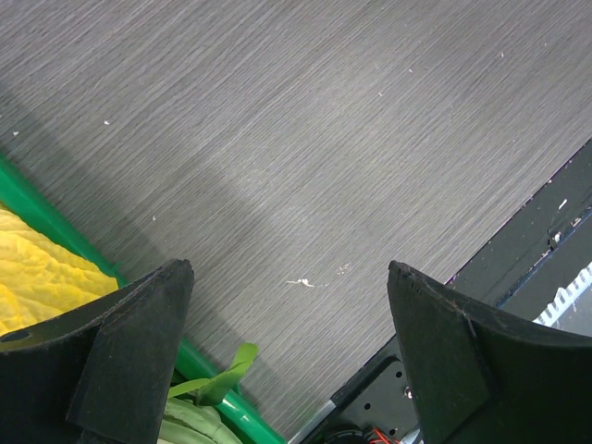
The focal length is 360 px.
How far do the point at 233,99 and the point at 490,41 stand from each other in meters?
0.236

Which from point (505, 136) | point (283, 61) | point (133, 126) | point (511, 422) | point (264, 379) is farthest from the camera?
point (505, 136)

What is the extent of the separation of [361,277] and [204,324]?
0.445 ft

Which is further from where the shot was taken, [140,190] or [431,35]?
[431,35]

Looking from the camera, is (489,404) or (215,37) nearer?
(489,404)

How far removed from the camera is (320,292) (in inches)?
12.12

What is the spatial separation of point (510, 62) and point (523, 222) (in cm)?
15.1

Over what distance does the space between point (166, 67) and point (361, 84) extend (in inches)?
5.91

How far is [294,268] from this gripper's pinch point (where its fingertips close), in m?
0.151

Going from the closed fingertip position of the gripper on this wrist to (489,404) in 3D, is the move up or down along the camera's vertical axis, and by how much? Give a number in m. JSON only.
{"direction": "down", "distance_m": 0.018}

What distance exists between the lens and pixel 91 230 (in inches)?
10.07

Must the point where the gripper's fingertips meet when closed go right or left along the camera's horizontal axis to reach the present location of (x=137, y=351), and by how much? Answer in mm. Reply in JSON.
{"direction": "left", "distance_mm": 39}

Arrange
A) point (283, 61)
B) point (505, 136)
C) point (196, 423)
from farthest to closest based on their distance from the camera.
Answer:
point (505, 136)
point (283, 61)
point (196, 423)

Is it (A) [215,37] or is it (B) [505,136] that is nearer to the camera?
(A) [215,37]

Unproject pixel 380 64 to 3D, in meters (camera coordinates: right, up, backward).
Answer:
(0.069, 0.131, -0.296)

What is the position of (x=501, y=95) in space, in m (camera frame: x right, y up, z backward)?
(0.188, 0.118, -0.330)

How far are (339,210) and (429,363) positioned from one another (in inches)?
8.08

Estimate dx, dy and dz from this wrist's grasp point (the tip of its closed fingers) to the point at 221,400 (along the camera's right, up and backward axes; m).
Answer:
(-0.044, -0.094, -0.079)

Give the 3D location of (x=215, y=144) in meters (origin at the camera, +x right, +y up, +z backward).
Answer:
(-0.061, 0.059, -0.271)

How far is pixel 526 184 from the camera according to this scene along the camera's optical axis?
1.146ft

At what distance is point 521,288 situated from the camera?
14.16 inches

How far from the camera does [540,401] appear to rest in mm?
60

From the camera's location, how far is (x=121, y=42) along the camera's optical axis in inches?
9.69

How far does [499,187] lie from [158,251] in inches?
12.13

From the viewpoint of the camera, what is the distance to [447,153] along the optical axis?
1.057 feet

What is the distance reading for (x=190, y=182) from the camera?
0.269 m

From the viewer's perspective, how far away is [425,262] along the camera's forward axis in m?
0.331
